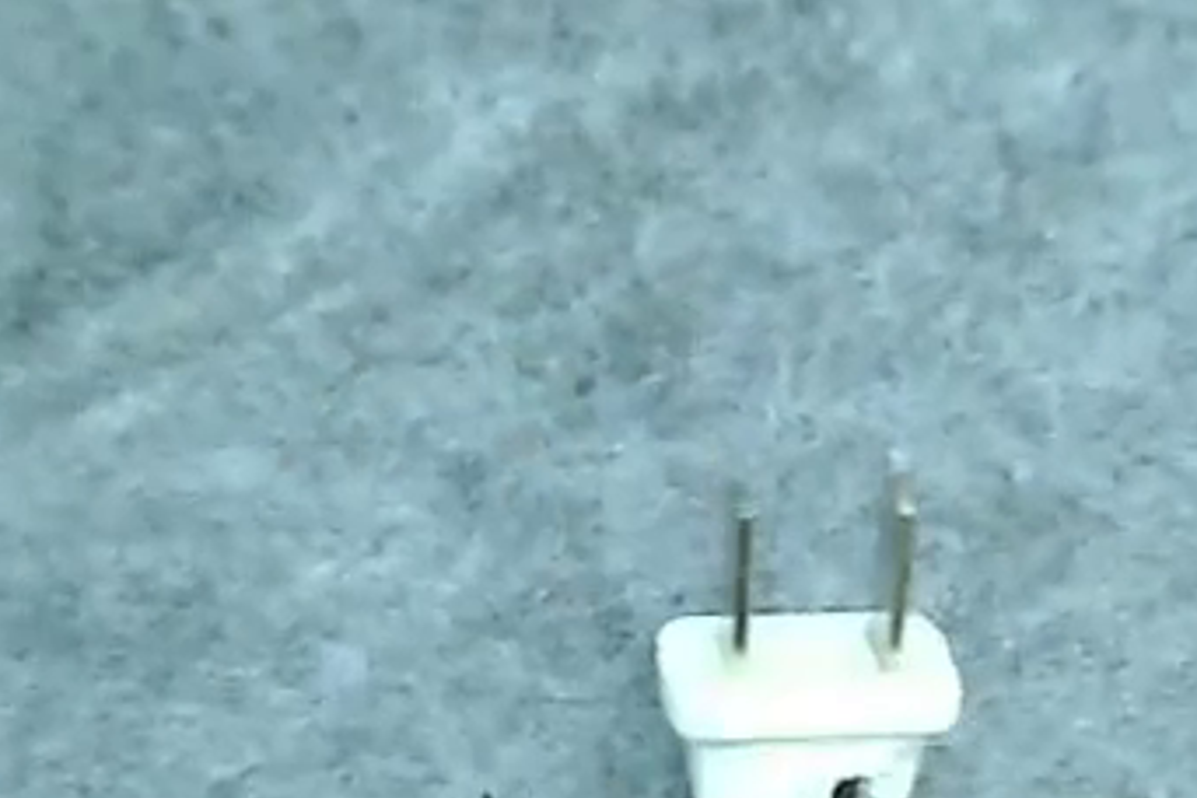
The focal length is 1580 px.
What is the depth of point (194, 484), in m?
0.123
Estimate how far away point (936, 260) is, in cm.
12.0
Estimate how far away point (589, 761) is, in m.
0.139
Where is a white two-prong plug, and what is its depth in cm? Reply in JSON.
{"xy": [789, 705], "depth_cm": 12.6}
